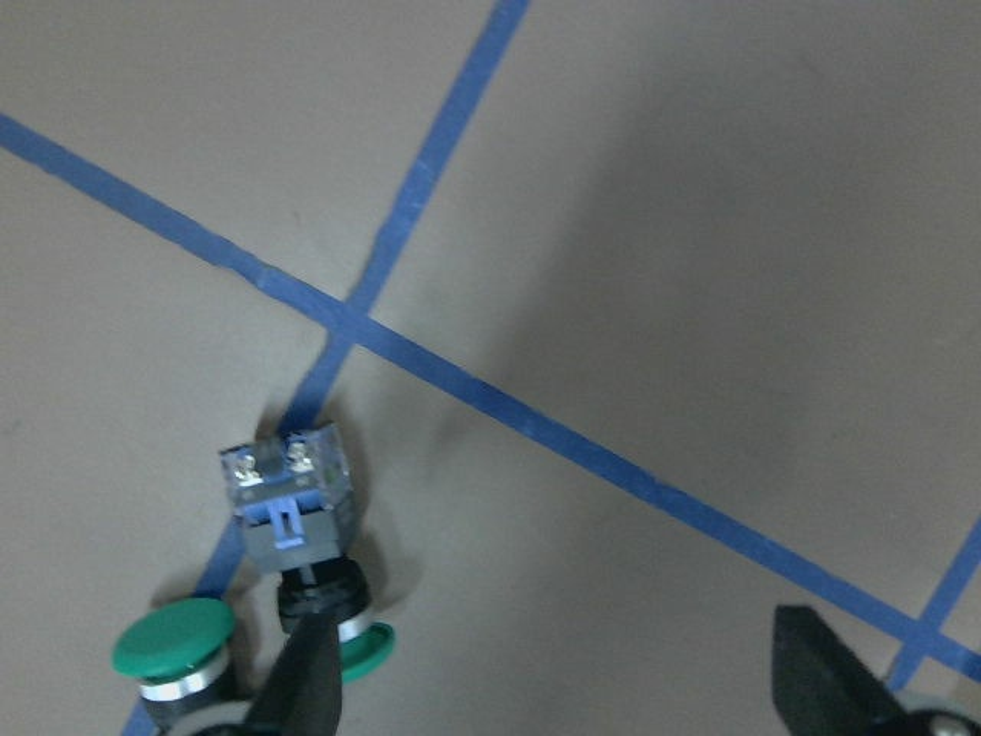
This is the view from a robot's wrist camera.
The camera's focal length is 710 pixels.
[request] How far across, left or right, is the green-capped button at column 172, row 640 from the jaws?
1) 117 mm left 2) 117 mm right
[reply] 1)
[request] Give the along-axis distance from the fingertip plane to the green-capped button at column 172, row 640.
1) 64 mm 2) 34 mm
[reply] 1)
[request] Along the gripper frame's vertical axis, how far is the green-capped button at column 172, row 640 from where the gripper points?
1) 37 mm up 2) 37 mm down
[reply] 2)
